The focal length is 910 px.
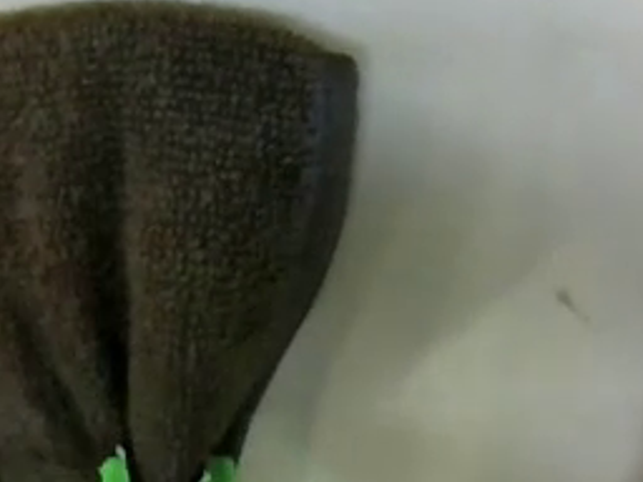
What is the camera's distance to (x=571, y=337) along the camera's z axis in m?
0.16

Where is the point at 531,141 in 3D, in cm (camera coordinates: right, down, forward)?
(3.4, -1.6, 14.6)

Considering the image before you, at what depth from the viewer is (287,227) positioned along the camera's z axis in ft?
0.44

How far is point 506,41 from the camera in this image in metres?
0.14

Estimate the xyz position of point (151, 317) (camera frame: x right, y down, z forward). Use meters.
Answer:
(-0.025, 0.012, 0.135)

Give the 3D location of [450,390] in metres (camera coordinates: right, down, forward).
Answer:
(0.023, 0.026, 0.158)

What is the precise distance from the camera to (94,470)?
0.15m

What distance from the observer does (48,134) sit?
13.0 centimetres

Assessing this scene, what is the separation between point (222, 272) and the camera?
0.438ft

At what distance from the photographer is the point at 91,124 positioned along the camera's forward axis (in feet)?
0.43

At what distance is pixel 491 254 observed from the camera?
15.1 centimetres

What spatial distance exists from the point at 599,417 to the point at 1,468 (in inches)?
4.20

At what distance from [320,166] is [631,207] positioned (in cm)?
5.5

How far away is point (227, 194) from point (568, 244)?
59mm

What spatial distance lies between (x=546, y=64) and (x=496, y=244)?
0.03 metres

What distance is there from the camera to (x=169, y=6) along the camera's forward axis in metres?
0.14

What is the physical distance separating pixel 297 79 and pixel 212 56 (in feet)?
0.04
